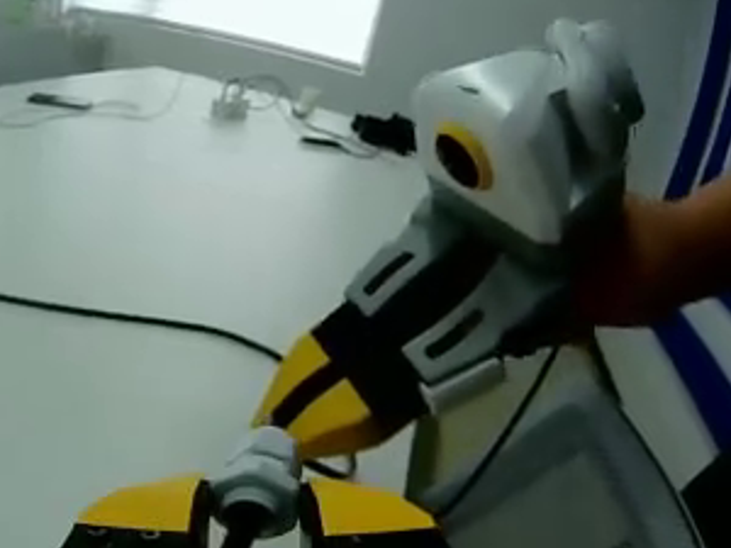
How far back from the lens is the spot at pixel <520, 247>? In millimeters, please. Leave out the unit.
195
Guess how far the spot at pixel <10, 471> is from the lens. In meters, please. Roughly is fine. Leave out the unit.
0.27
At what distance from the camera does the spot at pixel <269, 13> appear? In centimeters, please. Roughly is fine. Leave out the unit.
229
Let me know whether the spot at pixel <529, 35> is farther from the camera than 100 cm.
Yes.
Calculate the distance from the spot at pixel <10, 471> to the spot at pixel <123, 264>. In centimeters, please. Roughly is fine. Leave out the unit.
33
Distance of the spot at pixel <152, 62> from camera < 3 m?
Yes.
